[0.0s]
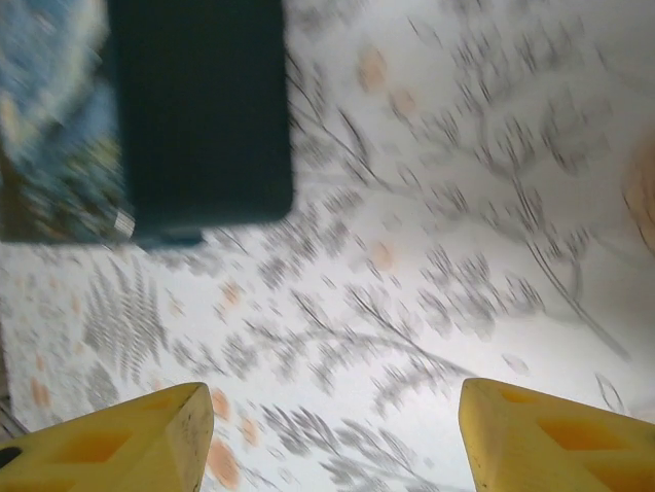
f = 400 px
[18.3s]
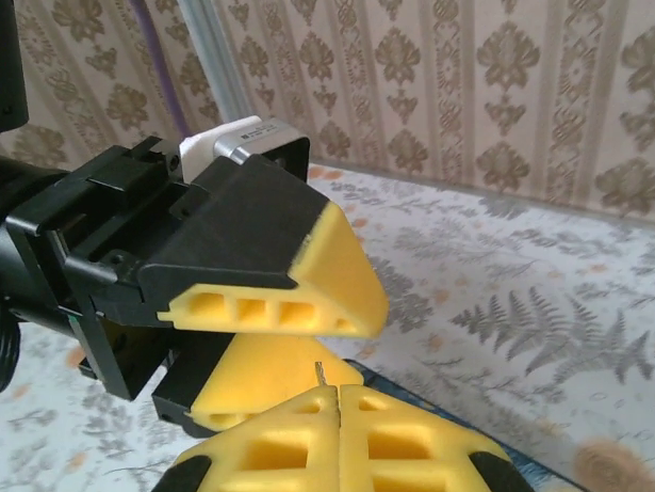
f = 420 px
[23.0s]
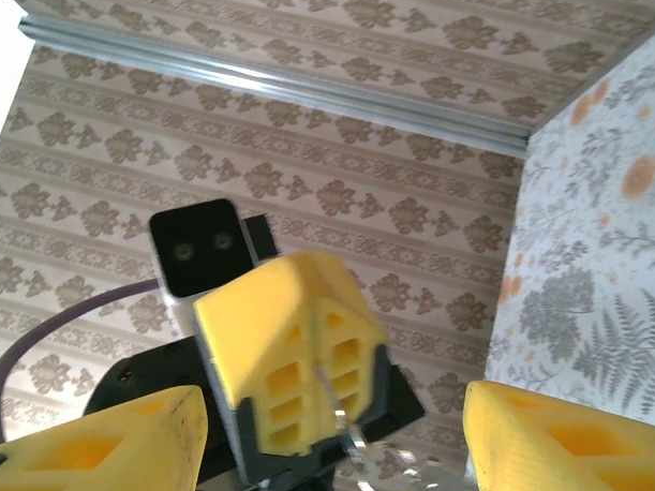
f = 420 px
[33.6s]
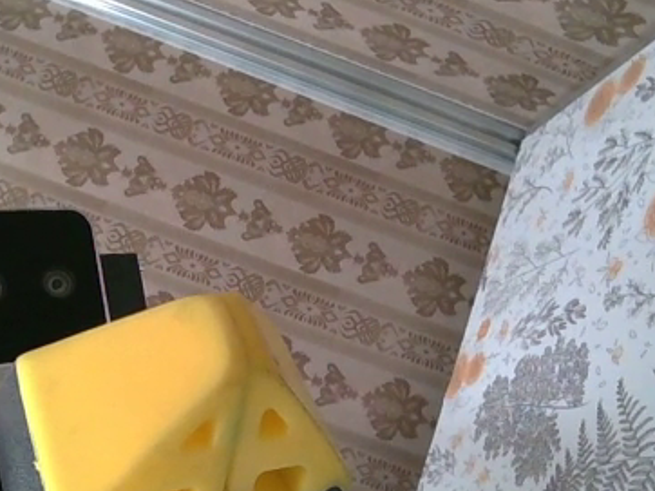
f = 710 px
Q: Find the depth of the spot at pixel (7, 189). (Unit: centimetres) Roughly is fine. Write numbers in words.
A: Seventy-three centimetres.
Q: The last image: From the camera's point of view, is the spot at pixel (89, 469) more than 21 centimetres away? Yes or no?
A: No.
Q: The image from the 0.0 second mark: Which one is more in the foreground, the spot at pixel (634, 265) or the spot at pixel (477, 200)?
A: The spot at pixel (634, 265).
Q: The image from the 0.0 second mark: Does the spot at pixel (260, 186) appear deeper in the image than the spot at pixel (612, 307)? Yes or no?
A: Yes.
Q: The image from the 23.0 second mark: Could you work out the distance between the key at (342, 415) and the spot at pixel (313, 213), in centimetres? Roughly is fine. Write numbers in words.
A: Sixty-four centimetres.
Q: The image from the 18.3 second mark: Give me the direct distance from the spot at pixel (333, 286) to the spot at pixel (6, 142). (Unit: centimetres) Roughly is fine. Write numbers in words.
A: Sixty-four centimetres.
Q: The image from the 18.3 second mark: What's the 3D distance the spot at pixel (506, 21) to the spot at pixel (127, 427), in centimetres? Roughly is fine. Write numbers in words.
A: Fifty-five centimetres.
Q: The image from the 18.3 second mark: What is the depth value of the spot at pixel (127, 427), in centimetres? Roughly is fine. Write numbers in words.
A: Thirty-eight centimetres.
